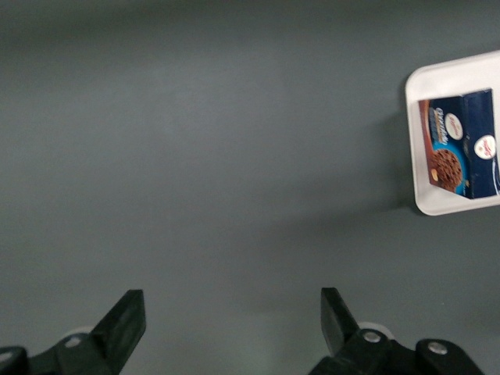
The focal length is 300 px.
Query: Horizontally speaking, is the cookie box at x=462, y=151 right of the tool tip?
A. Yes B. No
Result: A.
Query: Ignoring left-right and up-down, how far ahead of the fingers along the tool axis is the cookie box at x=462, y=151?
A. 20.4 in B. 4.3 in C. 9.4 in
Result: C.
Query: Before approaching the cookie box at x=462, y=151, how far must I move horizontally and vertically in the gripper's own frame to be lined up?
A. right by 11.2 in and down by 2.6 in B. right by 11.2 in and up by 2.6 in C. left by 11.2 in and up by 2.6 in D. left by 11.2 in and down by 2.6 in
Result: B.
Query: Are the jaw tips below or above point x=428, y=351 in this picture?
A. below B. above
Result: B.
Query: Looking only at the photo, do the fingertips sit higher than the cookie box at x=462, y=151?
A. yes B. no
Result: B.
